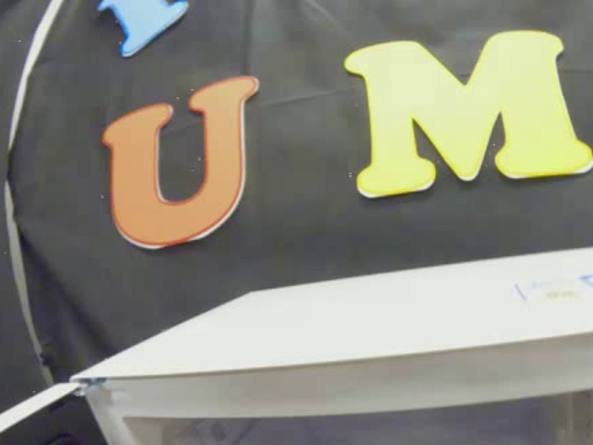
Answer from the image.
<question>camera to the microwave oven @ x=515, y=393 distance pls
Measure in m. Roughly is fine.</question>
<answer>0.14 m</answer>
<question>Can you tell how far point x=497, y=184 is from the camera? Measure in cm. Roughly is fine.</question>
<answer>58 cm</answer>
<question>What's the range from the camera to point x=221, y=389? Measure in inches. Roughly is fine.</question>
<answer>7 in</answer>
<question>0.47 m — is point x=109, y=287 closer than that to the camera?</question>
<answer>no</answer>
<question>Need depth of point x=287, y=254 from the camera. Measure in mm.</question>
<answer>660 mm</answer>
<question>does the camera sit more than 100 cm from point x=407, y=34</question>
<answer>no</answer>
